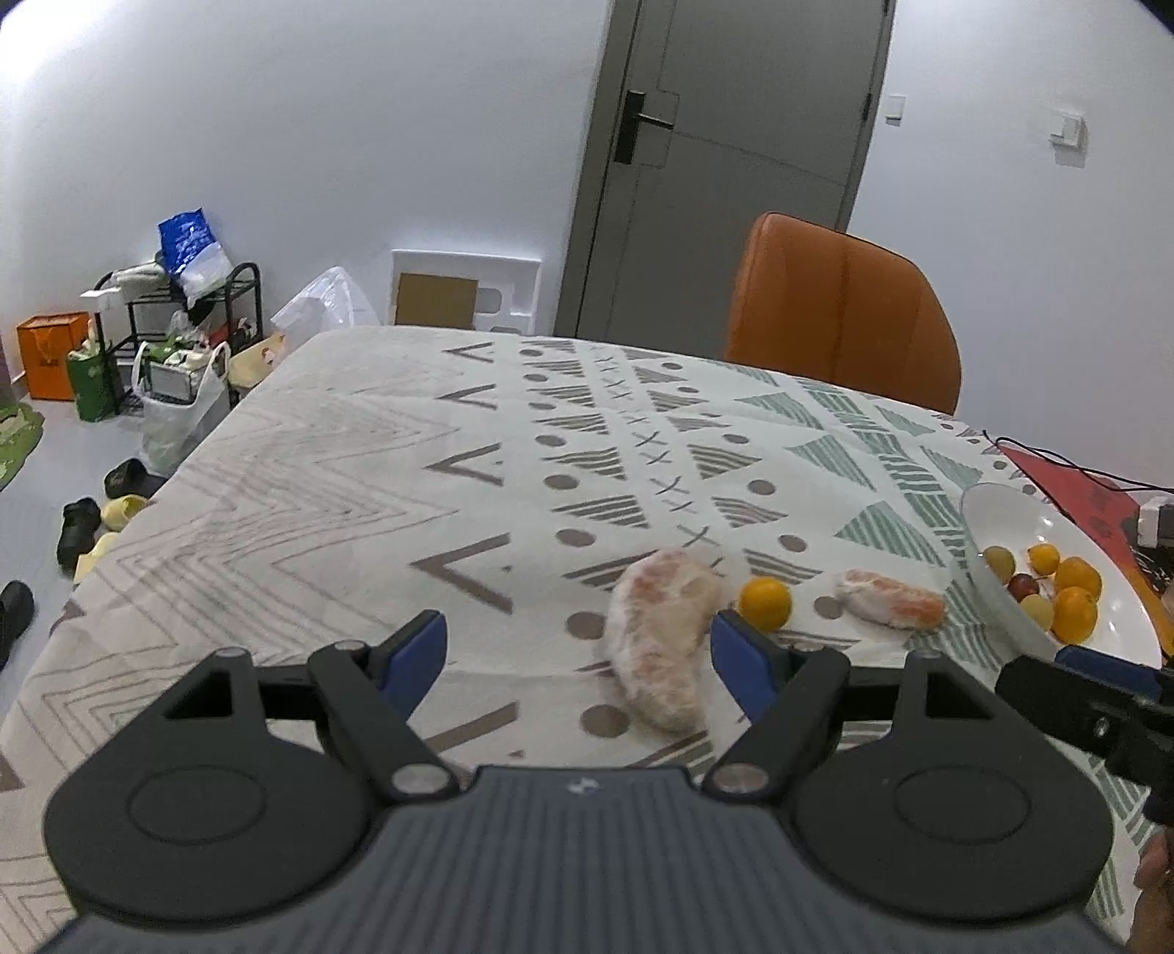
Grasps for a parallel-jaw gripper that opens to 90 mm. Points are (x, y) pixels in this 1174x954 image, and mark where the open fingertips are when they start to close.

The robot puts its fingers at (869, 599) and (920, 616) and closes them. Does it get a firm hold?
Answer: No

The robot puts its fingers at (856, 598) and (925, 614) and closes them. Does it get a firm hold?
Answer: No

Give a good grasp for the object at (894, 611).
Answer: [[889, 647], [892, 572]]

